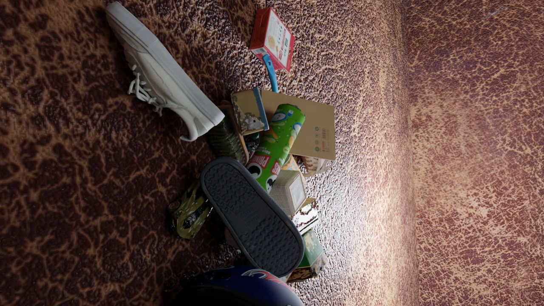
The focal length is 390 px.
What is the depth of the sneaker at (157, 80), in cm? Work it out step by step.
Edges: (105, 7), (211, 128)
Actual size parallel to the image plane ≈ 25.6 cm
Size in pixels = sqrt((211 - 105)^2 + (128 - 7)^2) = 161 px
Distance from the camera = focal length * actual size / size in pixels = 390 * 25.6 / 161 = 62.0 cm
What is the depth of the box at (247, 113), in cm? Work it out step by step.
Edges: (244, 90), (255, 132)
Actual size parallel to the image plane ≈ 9.0 cm
Size in pixels = sqrt((255 - 244)^2 + (132 - 90)^2) = 43 px
Distance from the camera = focal length * actual size / size in pixels = 390 * 9.0 / 43 = 81.6 cm
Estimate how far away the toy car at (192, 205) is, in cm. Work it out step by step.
Edges: (172, 230), (207, 198)
Actual size parallel to the image plane ≈ 8.7 cm
Size in pixels = sqrt((207 - 172)^2 + (230 - 198)^2) = 47 px
Distance from the camera = focal length * actual size / size in pixels = 390 * 8.7 / 47 = 72.2 cm
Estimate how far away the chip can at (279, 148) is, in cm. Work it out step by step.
Edges: (296, 106), (258, 182)
Actual size parallel to the image plane ≈ 18.3 cm
Size in pixels = sqrt((296 - 258)^2 + (182 - 106)^2) = 85 px
Distance from the camera = focal length * actual size / size in pixels = 390 * 18.3 / 85 = 84.0 cm
